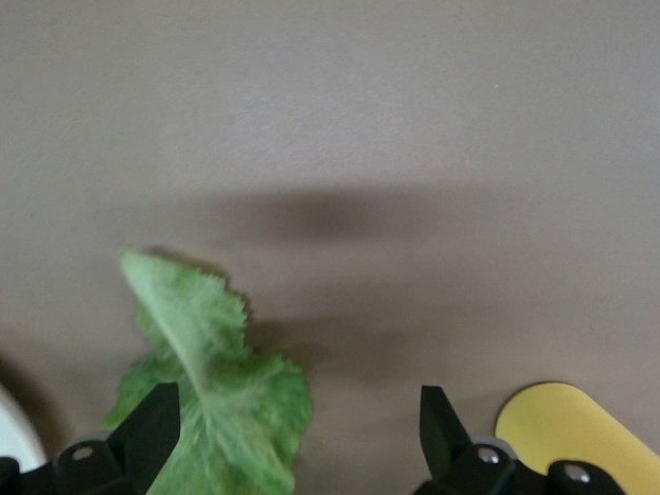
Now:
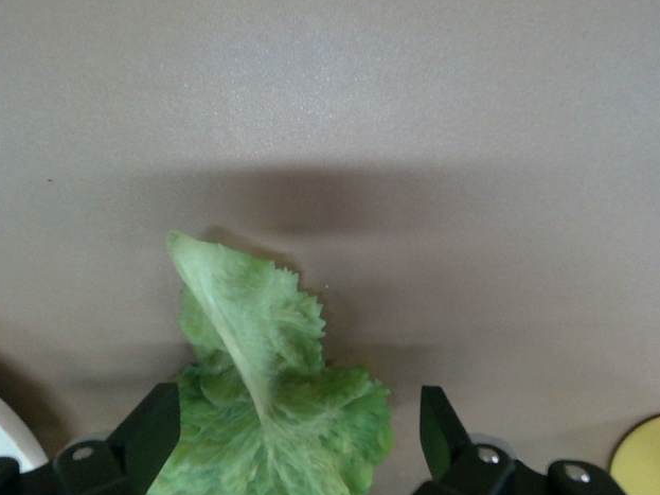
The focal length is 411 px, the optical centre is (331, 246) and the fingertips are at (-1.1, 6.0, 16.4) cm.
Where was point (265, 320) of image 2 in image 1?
[196, 315]
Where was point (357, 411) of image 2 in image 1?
[281, 389]
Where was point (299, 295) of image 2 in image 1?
[225, 295]
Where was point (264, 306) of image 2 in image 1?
[195, 304]
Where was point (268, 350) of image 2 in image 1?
[201, 338]
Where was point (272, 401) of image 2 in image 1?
[207, 378]
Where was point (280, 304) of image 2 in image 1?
[209, 303]
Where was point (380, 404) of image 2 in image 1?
[299, 382]
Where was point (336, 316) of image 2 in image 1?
[258, 311]
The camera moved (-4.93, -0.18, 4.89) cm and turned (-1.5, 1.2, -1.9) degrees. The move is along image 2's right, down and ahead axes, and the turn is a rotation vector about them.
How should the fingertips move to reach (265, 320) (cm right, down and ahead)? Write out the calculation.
Match in image 1: (196, 315)
Lens distortion: small
Without the rotation = (196, 315) rotated by (1.5, -1.2, 1.9) degrees = (185, 300)
Parallax in x = 185 - 265 = -80 px
Pixels from centre = 185 - 331 = -146 px
Depth = (focal length × move right - pixels from centre × move ahead) / parallax = (411 × (-4.93) - (-146) × 4.89) / (-80) = (-2026.23 - (-713.94)) / (-80) = -1312.29 / (-80) = 16.4 cm
Right of the camera = (x - centre x) × depth / focal length = (265 - 331) × 16.4 / 411 = -2.6 cm
Down from the camera = (y - centre y) × depth / focal length = (320 - 246) × 16.4 / 411 = 3.0 cm
From the fingertips = (right, down, depth) - fingertips = (-2.6, 3.0, 16.4) - (-1.1, 6.0, 16.4) = (-1.5, -3.0, 0.0) cm
Between the fingers? no
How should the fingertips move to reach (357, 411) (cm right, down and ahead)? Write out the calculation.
Match in image 1: (281, 389)
Lens distortion: small
Without the rotation = (281, 389) rotated by (1.5, -1.2, 1.9) degrees = (268, 376)
Parallax in x = 268 - 357 = -89 px
Pixels from centre = 268 - 331 = -63 px
Depth = (focal length × move right - pixels from centre × move ahead) / parallax = (411 × (-4.93) - (-63) × 4.89) / (-89) = (-2026.23 - (-308.07)) / (-89) = -1718.16 / (-89) = 19.3 cm
Right of the camera = (x - centre x) × depth / focal length = (357 - 331) × 19.3 / 411 = 1.2 cm
Down from the camera = (y - centre y) × depth / focal length = (411 - 246) × 19.3 / 411 = 7.7 cm
From the fingertips = (right, down, depth) - fingertips = (1.2, 7.7, 19.3) - (-1.1, 6.0, 16.4) = (2.3, 1.7, 2.9) cm
Between the fingers? no
